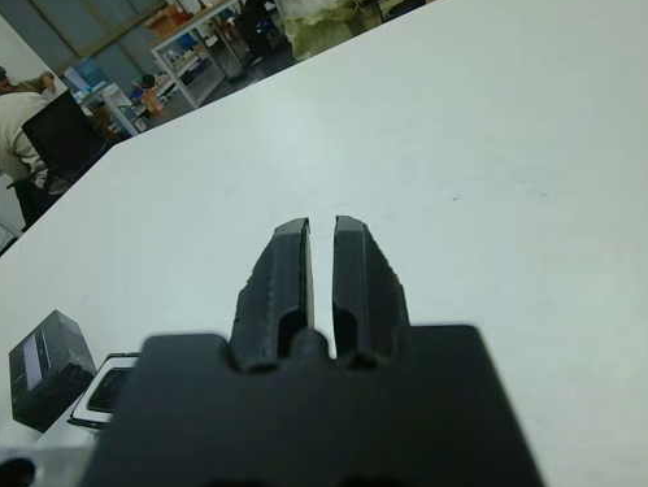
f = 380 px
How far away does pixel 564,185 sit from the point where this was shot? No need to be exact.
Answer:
The camera sees pixel 564,185 at a depth of 212 millimetres.
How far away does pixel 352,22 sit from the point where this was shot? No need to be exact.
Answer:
The camera sees pixel 352,22 at a depth of 2343 millimetres.
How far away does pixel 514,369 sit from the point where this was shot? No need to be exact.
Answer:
The camera sees pixel 514,369 at a depth of 160 millimetres.
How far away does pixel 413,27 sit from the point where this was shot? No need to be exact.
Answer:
The camera sees pixel 413,27 at a depth of 488 millimetres.
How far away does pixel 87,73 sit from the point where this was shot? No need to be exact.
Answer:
The camera sees pixel 87,73 at a depth of 3317 millimetres.
